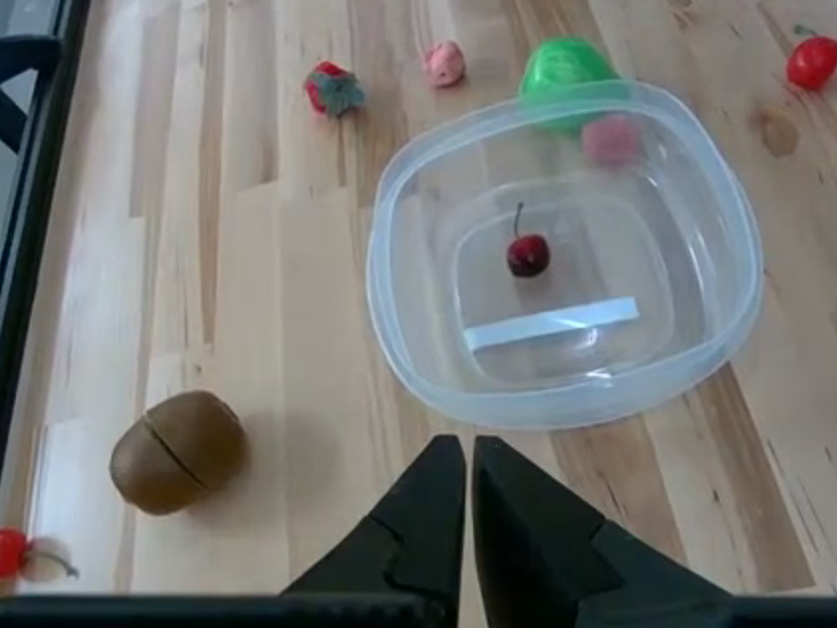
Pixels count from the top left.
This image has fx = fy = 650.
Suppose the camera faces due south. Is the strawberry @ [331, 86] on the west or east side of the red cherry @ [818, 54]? east
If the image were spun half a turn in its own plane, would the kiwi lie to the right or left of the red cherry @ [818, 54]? right
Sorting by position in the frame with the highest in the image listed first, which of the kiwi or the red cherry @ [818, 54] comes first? the red cherry
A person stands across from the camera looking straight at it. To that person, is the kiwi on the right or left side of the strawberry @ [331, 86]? right
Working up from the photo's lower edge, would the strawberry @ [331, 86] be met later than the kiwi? yes
